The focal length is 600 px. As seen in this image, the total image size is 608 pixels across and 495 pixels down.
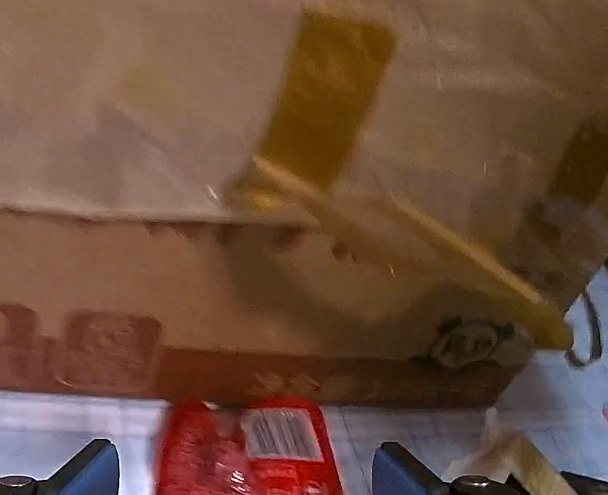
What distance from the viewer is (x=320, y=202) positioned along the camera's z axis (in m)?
0.187

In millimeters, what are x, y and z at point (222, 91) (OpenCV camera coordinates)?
(-21, -42, 157)

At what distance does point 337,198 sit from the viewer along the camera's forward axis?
0.614 ft

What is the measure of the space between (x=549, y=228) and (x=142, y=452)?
0.185 metres

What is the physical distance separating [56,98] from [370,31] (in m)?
0.086

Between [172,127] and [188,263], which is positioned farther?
[188,263]

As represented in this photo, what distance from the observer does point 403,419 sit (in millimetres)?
286

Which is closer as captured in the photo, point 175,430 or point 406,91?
point 406,91

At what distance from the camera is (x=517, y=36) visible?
16.9 cm

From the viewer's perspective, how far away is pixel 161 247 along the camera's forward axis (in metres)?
0.186

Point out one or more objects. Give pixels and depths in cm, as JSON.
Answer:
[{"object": "flat red shiny snack packet", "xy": [248, 477], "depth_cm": 21.3}]

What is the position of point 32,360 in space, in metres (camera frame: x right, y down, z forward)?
(-0.100, 0.040, 0.202)

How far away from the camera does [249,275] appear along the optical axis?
0.204 m

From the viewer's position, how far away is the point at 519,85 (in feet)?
0.596

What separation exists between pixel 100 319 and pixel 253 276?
5.5cm

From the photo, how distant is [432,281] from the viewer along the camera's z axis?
232mm

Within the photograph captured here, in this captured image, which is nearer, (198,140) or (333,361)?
(198,140)

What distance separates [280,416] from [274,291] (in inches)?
2.51
